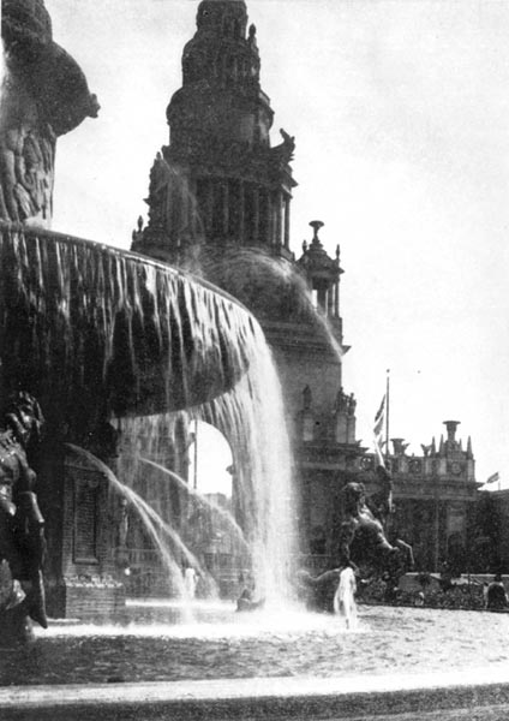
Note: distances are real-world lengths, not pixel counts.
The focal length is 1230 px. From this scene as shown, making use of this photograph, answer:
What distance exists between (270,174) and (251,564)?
3029 cm

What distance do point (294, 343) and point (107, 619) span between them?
166ft

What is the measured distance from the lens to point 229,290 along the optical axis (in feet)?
198

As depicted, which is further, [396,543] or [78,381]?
[396,543]

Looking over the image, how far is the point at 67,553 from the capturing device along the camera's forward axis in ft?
36.7

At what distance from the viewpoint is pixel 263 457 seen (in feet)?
67.7

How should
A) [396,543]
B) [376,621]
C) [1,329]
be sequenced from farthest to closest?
[396,543] > [376,621] > [1,329]

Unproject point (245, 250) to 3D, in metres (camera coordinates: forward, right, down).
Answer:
(63.12, -0.46, -5.64)

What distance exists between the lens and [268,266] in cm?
6378

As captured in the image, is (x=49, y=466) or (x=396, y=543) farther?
(x=396, y=543)

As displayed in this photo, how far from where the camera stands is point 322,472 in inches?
2344

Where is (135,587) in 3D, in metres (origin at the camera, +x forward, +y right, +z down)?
(27.78, -2.70, 5.11)

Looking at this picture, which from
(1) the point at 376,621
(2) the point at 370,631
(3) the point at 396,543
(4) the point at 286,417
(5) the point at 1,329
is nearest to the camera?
(5) the point at 1,329

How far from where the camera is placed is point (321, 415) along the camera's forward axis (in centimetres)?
6162

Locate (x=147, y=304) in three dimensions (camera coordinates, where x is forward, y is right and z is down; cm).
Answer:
(1034, -90, -47)

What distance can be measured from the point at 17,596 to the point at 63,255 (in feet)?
8.82

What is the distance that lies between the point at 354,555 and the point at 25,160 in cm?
868

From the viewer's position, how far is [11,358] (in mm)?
10352

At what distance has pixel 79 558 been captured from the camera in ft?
37.4

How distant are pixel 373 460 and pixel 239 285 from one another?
1131 centimetres

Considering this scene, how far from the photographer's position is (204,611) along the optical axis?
18703 mm

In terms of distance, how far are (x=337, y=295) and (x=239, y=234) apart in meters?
6.45

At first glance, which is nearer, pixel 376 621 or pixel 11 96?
pixel 11 96
